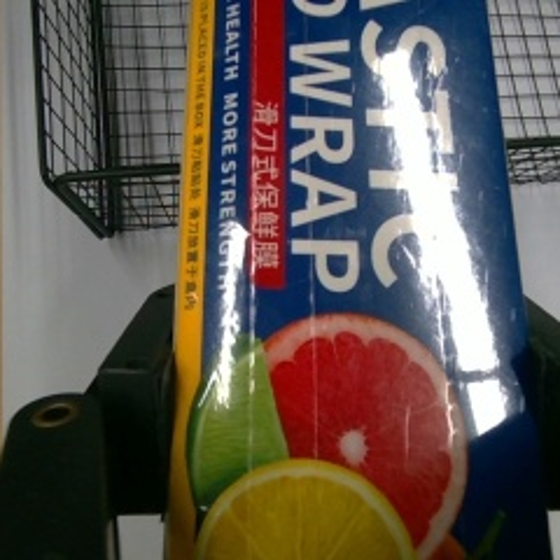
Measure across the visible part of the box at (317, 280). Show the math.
Actual size: about 4.6 cm
Edges: (178, 280), (519, 280)
Size in pixels = 519 - 178 = 341 px
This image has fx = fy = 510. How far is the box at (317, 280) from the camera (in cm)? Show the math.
Depth = focal length * actual size / size in pixels = 510 * 4.6 / 341 = 6.9 cm
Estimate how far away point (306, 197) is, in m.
0.07
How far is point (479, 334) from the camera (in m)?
0.07
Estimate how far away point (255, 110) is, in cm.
7.2
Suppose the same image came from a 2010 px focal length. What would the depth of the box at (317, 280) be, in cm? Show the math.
Depth = focal length * actual size / size in pixels = 2010 * 4.6 / 341 = 27.1 cm
